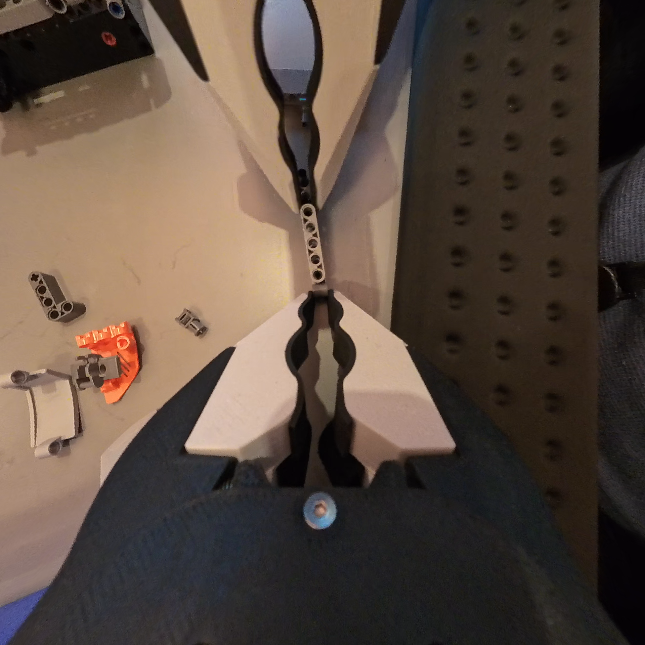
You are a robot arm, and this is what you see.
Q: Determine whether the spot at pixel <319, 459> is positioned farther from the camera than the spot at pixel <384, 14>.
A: yes
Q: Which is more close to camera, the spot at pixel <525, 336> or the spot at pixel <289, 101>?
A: the spot at pixel <525, 336>
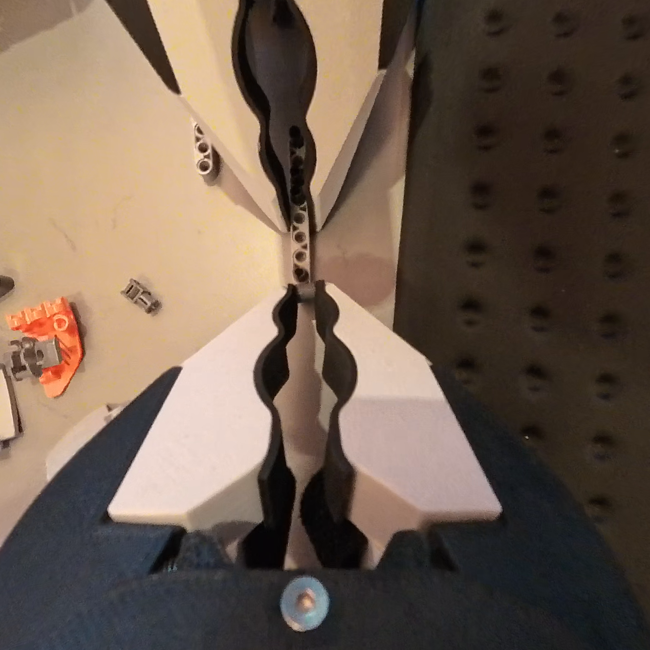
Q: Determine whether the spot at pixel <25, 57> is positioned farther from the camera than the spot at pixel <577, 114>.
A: yes
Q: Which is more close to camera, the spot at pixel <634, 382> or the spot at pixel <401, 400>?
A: the spot at pixel <401, 400>
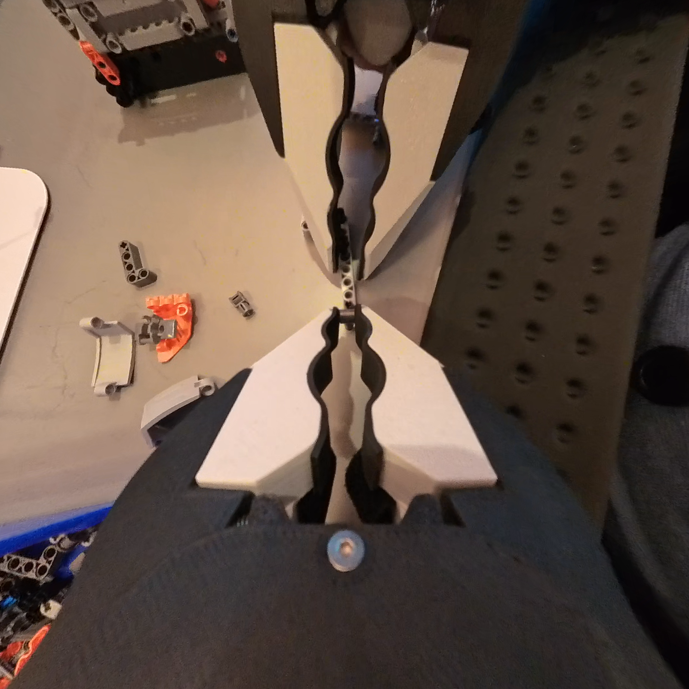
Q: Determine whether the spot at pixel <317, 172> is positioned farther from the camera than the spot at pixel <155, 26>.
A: no
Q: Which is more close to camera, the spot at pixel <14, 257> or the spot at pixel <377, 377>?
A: the spot at pixel <377, 377>
